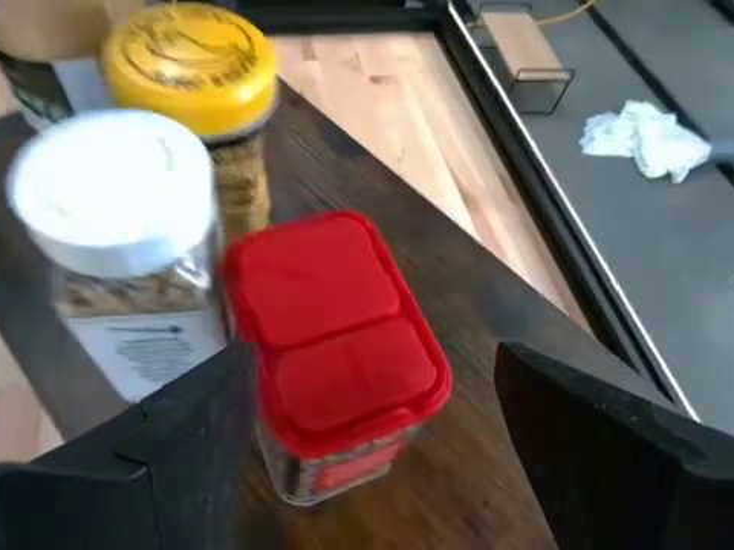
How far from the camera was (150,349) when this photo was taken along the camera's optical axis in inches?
5.44

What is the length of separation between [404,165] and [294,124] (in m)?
0.176

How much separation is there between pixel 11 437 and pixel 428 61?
0.495m

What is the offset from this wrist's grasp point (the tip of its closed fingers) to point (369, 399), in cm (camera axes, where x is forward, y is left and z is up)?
(0.4, 0.3, -1.0)

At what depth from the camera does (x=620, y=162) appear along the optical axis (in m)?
1.740

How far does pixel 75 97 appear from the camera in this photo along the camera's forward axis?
169 millimetres

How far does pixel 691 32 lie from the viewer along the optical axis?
2.274 metres

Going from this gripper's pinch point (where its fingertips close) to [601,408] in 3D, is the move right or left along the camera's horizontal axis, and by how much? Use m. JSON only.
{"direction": "right", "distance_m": 0.031}

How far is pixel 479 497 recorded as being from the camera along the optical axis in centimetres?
18.7

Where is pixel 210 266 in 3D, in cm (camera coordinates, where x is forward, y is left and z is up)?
(12.6, 4.1, 0.2)

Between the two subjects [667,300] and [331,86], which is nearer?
[331,86]

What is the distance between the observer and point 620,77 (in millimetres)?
2010

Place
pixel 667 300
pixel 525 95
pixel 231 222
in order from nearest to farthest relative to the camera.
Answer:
pixel 231 222 → pixel 667 300 → pixel 525 95

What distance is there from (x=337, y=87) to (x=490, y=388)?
1.211 ft

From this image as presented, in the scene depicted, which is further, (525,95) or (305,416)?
(525,95)

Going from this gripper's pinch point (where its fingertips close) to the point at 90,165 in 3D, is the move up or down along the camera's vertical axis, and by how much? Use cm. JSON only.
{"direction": "up", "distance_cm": 4.5}

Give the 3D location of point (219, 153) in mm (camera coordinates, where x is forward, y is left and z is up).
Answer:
(144, 44, 36)

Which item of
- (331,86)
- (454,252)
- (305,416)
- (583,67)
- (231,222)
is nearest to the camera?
(305,416)

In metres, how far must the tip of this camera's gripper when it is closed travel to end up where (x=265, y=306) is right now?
0.033

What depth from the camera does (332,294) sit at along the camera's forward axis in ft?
0.414

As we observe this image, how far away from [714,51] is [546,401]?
274.9 cm

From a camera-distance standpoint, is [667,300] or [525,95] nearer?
[667,300]

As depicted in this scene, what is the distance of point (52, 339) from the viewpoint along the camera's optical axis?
0.191m

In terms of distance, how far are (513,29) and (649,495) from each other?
6.731ft

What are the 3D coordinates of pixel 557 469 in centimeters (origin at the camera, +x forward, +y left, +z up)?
(8.5, -3.2, -3.3)

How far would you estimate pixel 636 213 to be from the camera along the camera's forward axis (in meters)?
1.618

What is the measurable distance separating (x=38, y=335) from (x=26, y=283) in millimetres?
27
